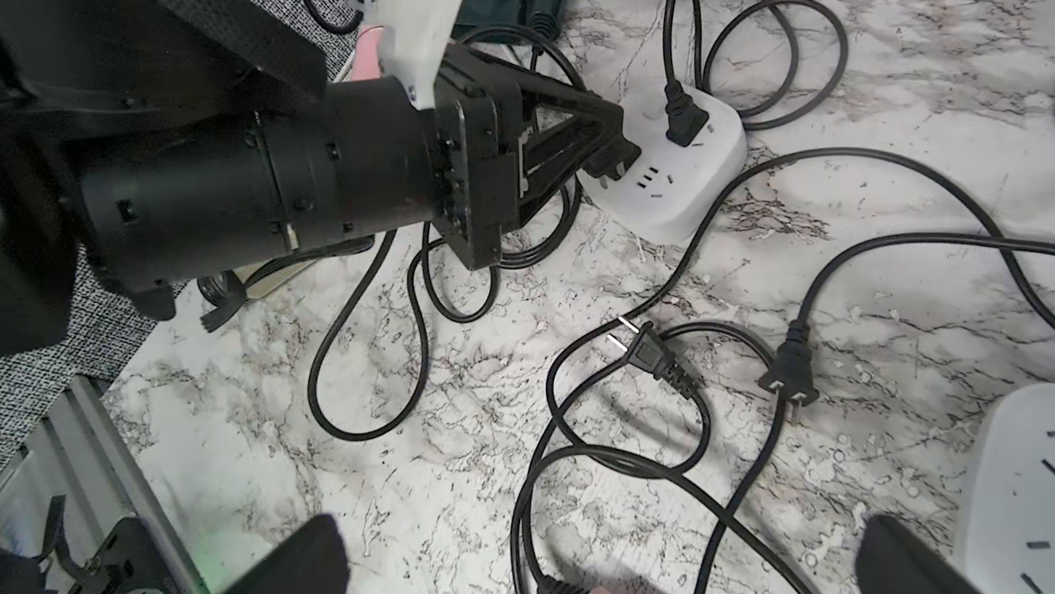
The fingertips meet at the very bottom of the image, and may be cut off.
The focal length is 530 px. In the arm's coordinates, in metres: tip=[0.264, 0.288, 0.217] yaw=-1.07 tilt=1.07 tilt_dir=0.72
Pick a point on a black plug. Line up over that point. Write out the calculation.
Black plug: pixel (790, 378)
Spot straight below the gripper: (761, 591)
Error right in the image ≈ 0.030 m
Error up in the image ≈ 0.088 m
Image right, in the arm's axes = (cos(yaw), sin(yaw)) = (cos(-1.07), sin(-1.07)) = (0.480, -0.877)
Image up, in the arm's axes = (-sin(yaw), cos(yaw)) = (0.877, 0.480)
Move = error right * image right + error up * image up = 0.030 * (0.480, -0.877) + 0.088 * (0.877, 0.480) = (0.092, 0.016) m
Target = tip + move = (0.264, 0.288) + (0.092, 0.016) = (0.356, 0.304) m
Distance to move = sqrt(0.092^2 + 0.016^2) = 0.093 m
Lined up already (within 0.02 m)? 0.093 >= 0.02, so no
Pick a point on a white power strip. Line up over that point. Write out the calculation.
White power strip: pixel (674, 180)
Spot straight below the gripper: (761, 591)
Error right in the image ≈ -0.020 m
Error up in the image ≈ 0.214 m
Image right, in the arm's axes = (cos(yaw), sin(yaw)) = (cos(-1.07), sin(-1.07)) = (0.480, -0.877)
Image up, in the arm's axes = (-sin(yaw), cos(yaw)) = (0.877, 0.480)
Move = error right * image right + error up * image up = -0.020 * (0.480, -0.877) + 0.214 * (0.877, 0.480) = (0.178, 0.120) m
Target = tip + move = (0.264, 0.288) + (0.178, 0.120) = (0.442, 0.408) m
Distance to move = sqrt(0.178^2 + 0.120^2) = 0.215 m
Lined up already (within 0.02 m)? 0.215 >= 0.02, so no
